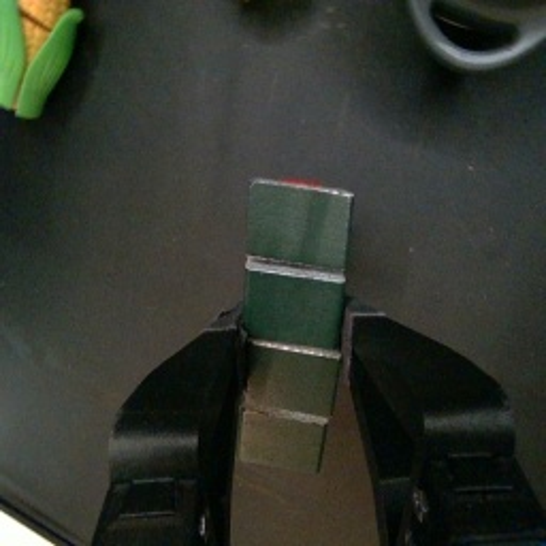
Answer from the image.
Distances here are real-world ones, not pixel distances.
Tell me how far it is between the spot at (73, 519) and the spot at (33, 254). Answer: 15.0 cm.
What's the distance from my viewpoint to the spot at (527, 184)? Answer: 14.7 cm.
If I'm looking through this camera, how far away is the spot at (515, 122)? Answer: 14.6 cm.
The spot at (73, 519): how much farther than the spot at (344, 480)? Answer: 6.3 cm.
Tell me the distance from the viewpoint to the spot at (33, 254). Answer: 23.2 cm.
